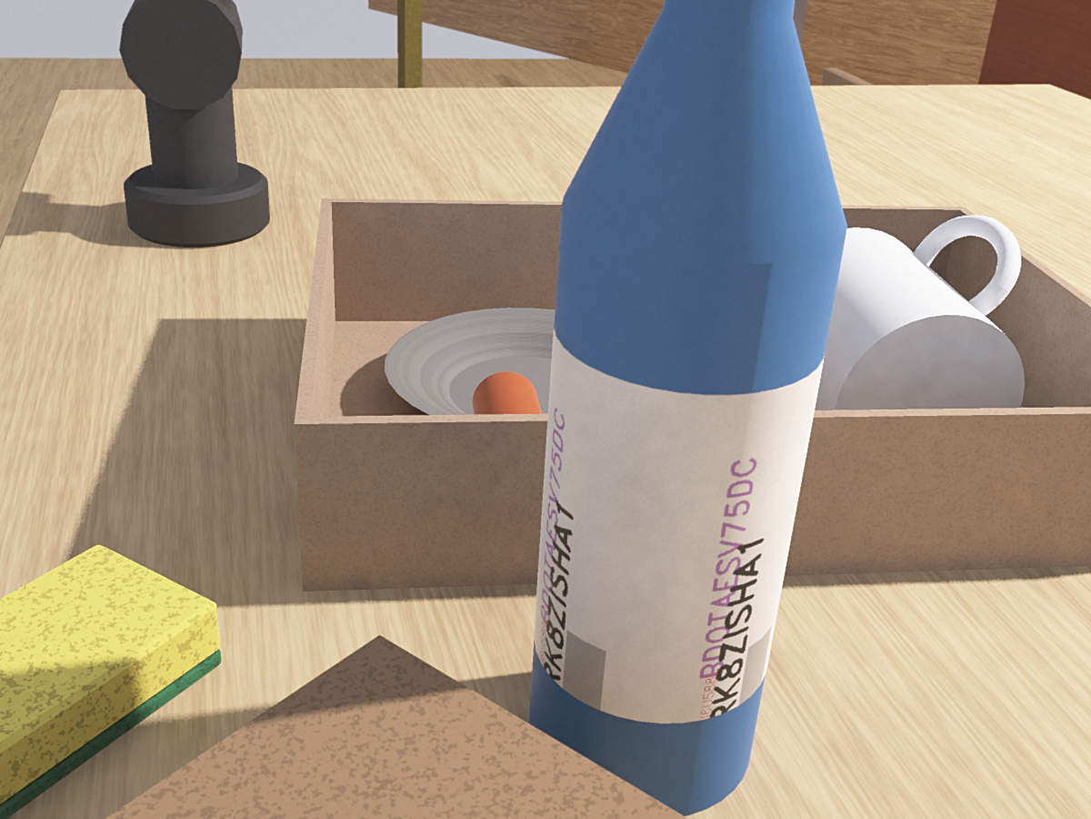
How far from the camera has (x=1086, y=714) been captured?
0.423 m

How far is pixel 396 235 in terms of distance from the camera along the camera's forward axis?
2.175 ft

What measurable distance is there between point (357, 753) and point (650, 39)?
193 millimetres

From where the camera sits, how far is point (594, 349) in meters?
0.306

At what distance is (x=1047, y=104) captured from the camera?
1.319 m

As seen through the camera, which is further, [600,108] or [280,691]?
[600,108]

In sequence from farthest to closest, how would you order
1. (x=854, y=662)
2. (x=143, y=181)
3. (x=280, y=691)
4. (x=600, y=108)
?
(x=600, y=108) > (x=143, y=181) > (x=854, y=662) > (x=280, y=691)

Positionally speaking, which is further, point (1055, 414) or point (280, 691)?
point (1055, 414)

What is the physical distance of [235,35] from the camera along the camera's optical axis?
73.0 cm

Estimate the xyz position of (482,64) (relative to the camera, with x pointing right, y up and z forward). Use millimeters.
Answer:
(-257, 1404, 4782)

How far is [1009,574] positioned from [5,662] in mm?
390

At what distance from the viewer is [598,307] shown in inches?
11.82

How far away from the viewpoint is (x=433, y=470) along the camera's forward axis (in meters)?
0.443

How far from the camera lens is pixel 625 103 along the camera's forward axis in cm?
29.4

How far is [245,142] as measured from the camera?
1.009 m

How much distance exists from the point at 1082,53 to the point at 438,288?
206.4 centimetres

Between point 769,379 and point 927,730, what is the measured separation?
180mm

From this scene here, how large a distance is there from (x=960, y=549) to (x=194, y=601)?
1.014 ft

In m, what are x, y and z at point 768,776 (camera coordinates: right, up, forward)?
(0.074, -0.121, 0.388)

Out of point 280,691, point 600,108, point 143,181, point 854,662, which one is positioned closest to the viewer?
point 280,691

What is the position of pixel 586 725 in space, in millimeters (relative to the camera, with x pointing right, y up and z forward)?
(13, -97, 359)

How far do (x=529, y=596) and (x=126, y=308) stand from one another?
353 mm
